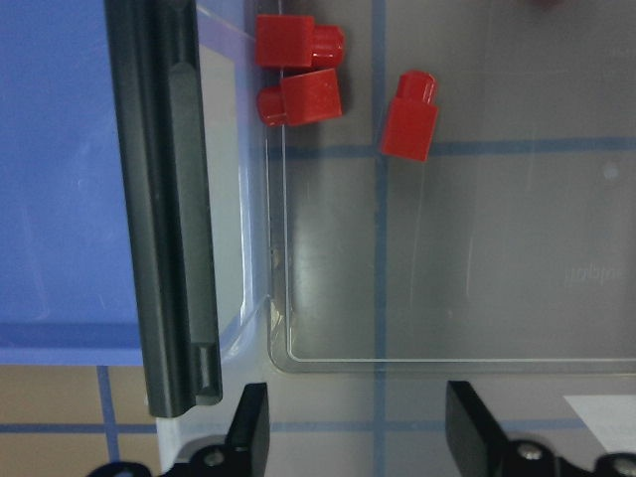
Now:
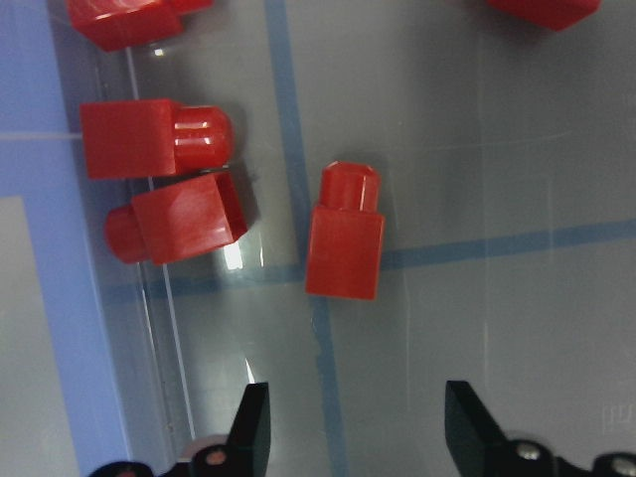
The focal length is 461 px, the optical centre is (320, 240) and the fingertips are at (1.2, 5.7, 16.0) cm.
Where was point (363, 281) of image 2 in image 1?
[419, 148]
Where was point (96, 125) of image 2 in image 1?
[266, 29]
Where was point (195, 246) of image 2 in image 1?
[316, 115]
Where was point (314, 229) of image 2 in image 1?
[393, 110]
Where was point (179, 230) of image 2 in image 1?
[309, 102]
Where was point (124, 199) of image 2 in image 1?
[266, 84]
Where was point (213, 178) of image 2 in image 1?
[334, 71]
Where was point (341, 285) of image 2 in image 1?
[405, 148]
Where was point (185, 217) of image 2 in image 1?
[314, 94]
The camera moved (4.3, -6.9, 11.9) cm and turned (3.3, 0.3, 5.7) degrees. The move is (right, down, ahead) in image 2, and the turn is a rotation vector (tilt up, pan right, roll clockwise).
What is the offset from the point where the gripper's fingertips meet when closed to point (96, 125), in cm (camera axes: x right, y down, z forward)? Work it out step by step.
Same point in image 1: (266, 29)
Lens distortion: small
Without the rotation = (266, 29) rotated by (-3.3, -0.3, -5.7) degrees = (246, 66)
Shift in x = 246 - 96 = 150 px
Pixels from centre = 246 - 320 = -74 px
Depth = (focal length * move right - pixels from centre * move ahead) / shift = (461 * 4.3 - (-74) * 11.9) / 150 = (1982.3 - (-880.6)) / 150 = 2862.9 / 150 = 19.1 cm
Right of the camera = (x - centre x) * depth / focal length = (96 - 320) * 19.1 / 461 = -9.3 cm
Down from the camera = (y - centre y) * depth / focal length = (125 - 240) * 19.1 / 461 = -4.8 cm
Offset = (right, down, depth) - fingertips = (-9.3, -4.8, 19.1) - (1.2, 5.7, 16.0) = (-10.5, -10.5, 3.1) cm
Between the fingers? no
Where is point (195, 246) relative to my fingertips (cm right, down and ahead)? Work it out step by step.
Same point in image 1: (316, 115)
Lens distortion: small
Without the rotation = (316, 115) rotated by (-3.3, -0.3, -5.7) degrees = (303, 144)
Shift in x = 303 - 195 = 108 px
Pixels from centre = 303 - 320 = -17 px
Depth = (focal length * move right - pixels from centre * move ahead) / shift = (461 * 4.3 - (-17) * 11.9) / 108 = (1982.3 - (-202.3)) / 108 = 2184.6 / 108 = 20.2 cm
Right of the camera = (x - centre x) * depth / focal length = (195 - 320) * 20.2 / 461 = -5.5 cm
Down from the camera = (y - centre y) * depth / focal length = (246 - 240) * 20.2 / 461 = 0.3 cm
Offset = (right, down, depth) - fingertips = (-5.5, 0.3, 20.2) - (1.2, 5.7, 16.0) = (-6.7, -5.4, 4.2) cm
Between the fingers? no
